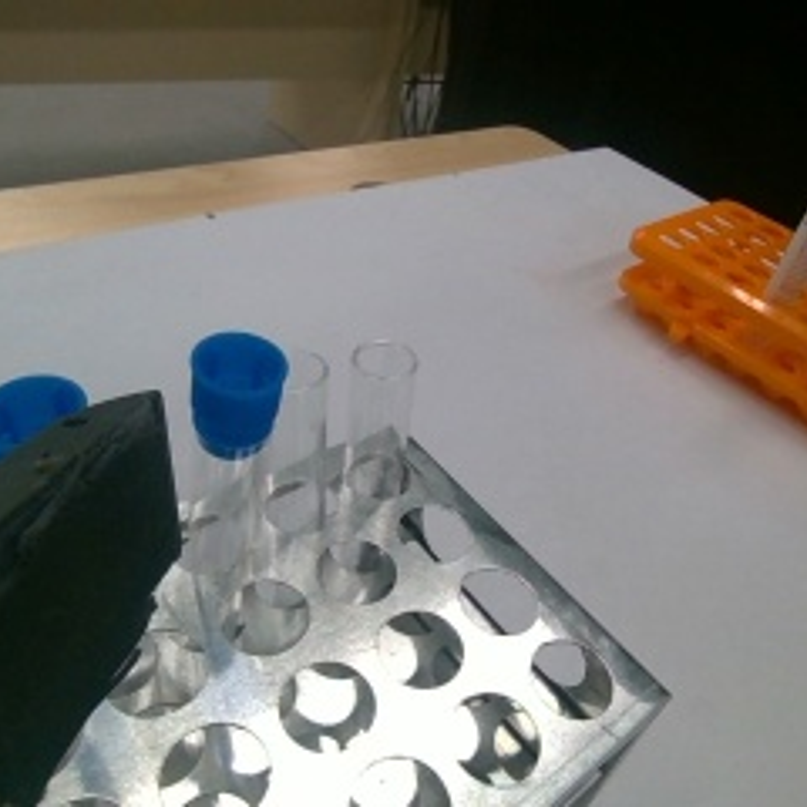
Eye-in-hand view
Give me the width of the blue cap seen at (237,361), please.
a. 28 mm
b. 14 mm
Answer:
b. 14 mm
